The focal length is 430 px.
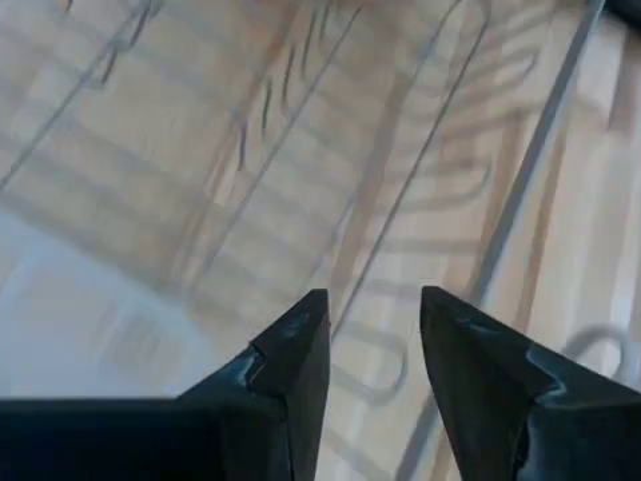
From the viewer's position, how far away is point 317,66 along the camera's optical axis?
32.4 centimetres

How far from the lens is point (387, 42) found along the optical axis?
34.6 centimetres

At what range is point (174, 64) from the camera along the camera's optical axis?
0.962 feet

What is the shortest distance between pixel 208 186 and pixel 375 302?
0.475ft

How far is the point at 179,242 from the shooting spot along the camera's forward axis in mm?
283

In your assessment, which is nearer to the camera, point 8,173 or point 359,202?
point 8,173

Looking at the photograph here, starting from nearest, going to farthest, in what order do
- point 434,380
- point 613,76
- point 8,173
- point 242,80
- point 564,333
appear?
point 434,380 → point 8,173 → point 242,80 → point 564,333 → point 613,76

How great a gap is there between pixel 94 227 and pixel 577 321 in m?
0.390

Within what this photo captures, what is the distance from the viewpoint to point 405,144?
34.1 centimetres

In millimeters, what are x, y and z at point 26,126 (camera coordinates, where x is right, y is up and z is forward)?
(-178, 69, 263)

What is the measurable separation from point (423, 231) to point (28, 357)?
275mm

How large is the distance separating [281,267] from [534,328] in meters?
0.223

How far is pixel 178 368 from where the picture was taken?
275 mm

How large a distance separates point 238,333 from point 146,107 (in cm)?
16.0

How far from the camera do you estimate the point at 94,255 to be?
26.7 cm

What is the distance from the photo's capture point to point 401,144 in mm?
340

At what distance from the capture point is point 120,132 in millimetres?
279

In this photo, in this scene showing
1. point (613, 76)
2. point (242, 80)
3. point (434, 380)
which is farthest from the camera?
point (613, 76)

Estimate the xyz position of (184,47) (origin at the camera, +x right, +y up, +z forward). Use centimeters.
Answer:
(-9.3, 13.2, 29.6)

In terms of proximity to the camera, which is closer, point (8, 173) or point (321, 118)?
point (8, 173)

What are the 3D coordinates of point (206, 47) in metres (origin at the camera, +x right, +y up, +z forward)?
(-0.079, 0.134, 0.301)

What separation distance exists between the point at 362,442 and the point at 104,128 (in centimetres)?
27.4

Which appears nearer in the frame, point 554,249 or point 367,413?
point 367,413
